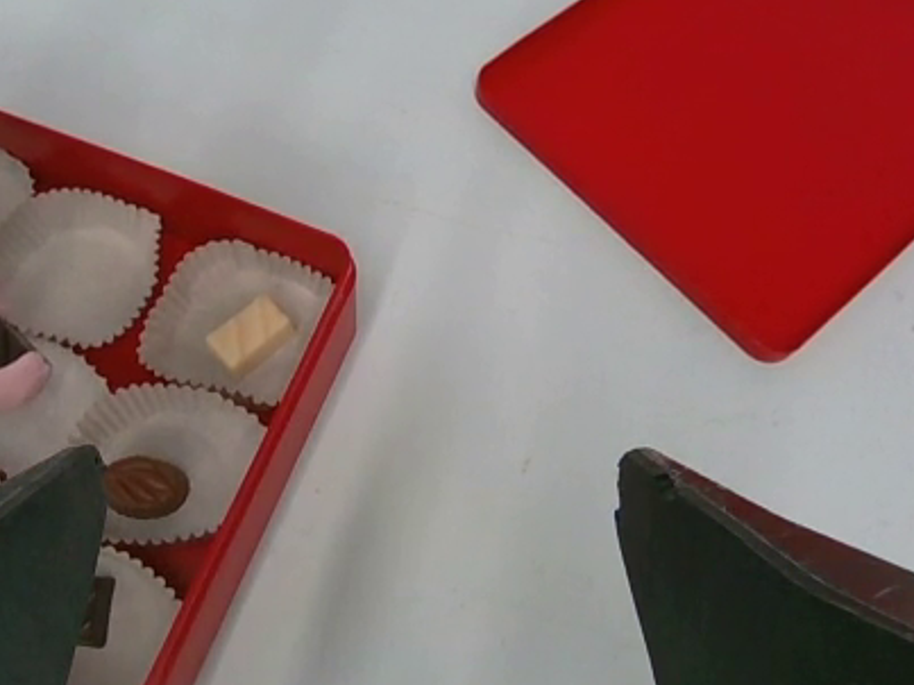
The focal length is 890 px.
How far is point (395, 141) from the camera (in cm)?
43.4
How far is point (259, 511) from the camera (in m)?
0.337
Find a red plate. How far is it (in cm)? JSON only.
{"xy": [785, 89], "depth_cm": 44.3}
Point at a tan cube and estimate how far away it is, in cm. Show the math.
Location: (259, 327)
Endpoints: (221, 359), (282, 312)
Size in pixels = √((282 - 221)² + (359 - 312)²) = 77 px
True size ≈ 3.3 cm
Depth = focal length × true size / size in pixels = 890 × 3.3 / 77 = 38.1 cm
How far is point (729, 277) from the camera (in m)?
0.404
